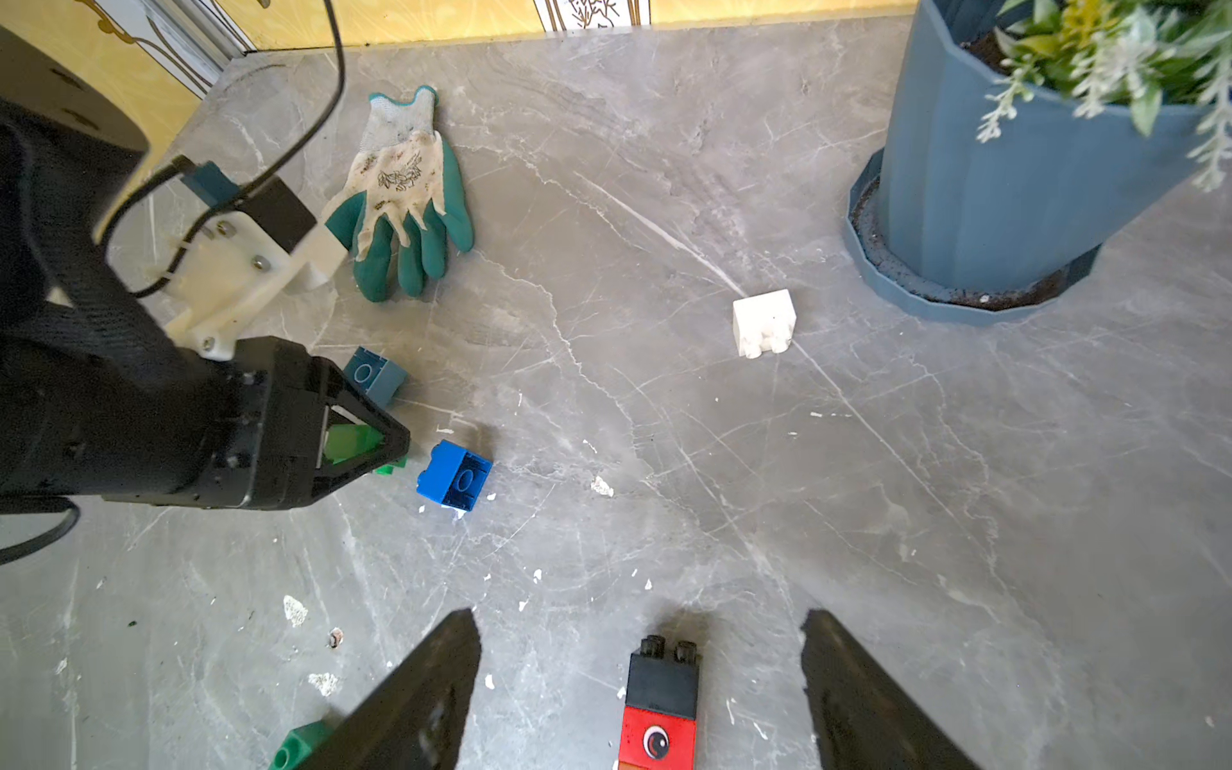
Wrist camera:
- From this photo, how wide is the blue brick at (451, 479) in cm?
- 3.8 centimetres
